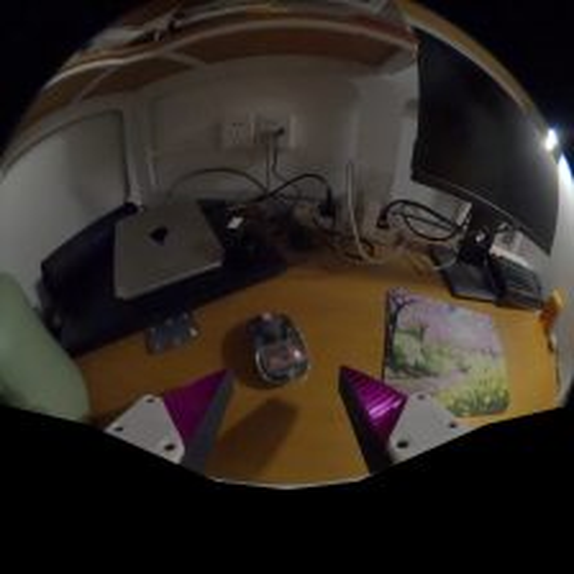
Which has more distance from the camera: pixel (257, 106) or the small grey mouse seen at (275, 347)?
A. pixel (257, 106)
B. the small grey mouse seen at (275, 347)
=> A
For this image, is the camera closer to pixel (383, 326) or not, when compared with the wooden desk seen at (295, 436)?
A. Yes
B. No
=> B
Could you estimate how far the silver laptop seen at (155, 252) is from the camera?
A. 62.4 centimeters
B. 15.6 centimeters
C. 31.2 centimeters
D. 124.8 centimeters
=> C
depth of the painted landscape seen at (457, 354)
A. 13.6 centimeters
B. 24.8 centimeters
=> B
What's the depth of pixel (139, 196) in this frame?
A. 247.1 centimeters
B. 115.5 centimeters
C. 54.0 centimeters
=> C
